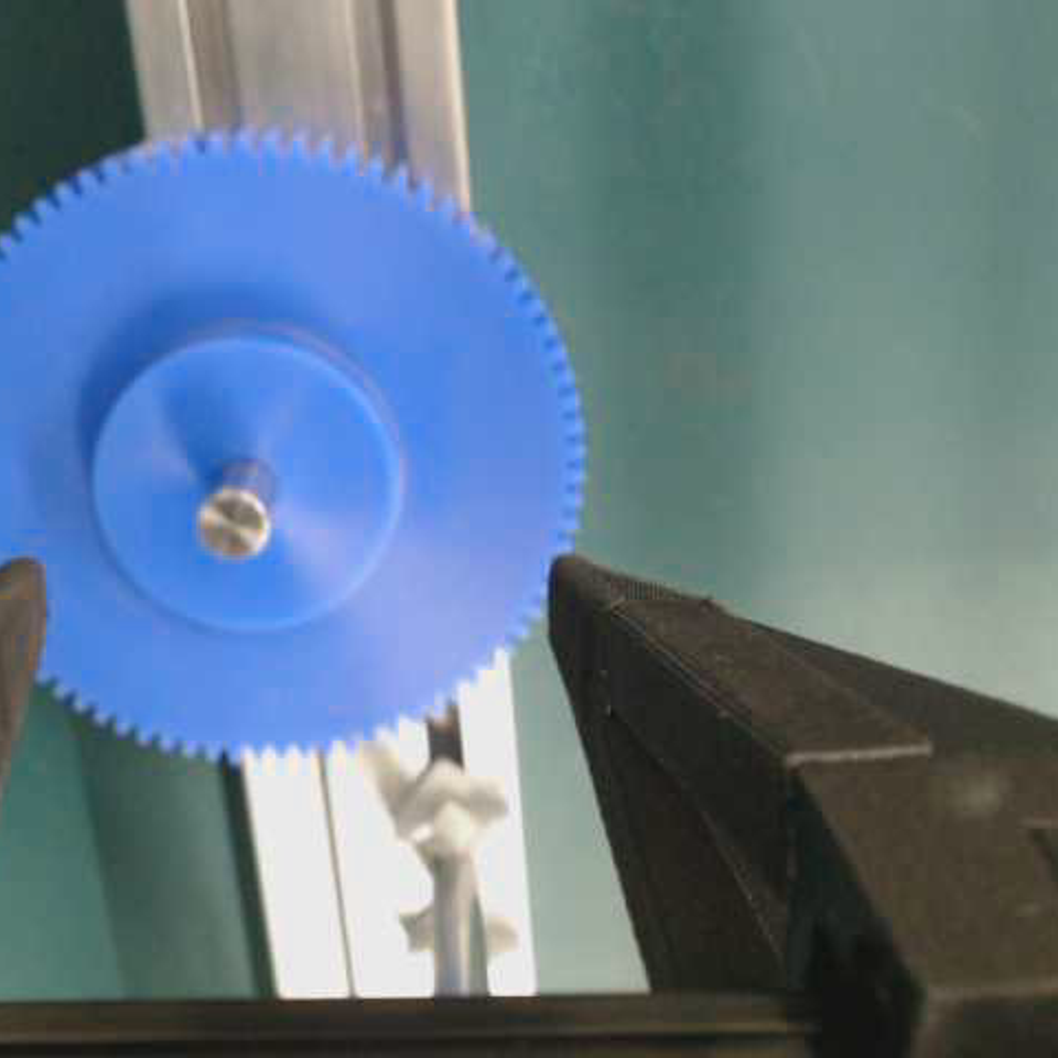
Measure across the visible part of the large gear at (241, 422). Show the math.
Real size ≈ 12.0 cm
Edge pixels: (61, 188), (451, 695)
Apparent size = √((451 − 61)² + (695 − 188)²) = 640 px
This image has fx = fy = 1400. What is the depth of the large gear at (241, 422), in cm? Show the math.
Distance from the camera = focal length × real size ÷ apparent size = 1400 × 12.0 ÷ 640 = 26.2 cm
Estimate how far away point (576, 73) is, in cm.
28.1
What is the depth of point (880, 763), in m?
0.10
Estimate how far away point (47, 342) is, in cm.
25.2
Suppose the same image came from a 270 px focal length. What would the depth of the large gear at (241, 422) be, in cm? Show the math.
Distance from the camera = focal length × real size ÷ apparent size = 270 × 12.0 ÷ 640 = 5.1 cm
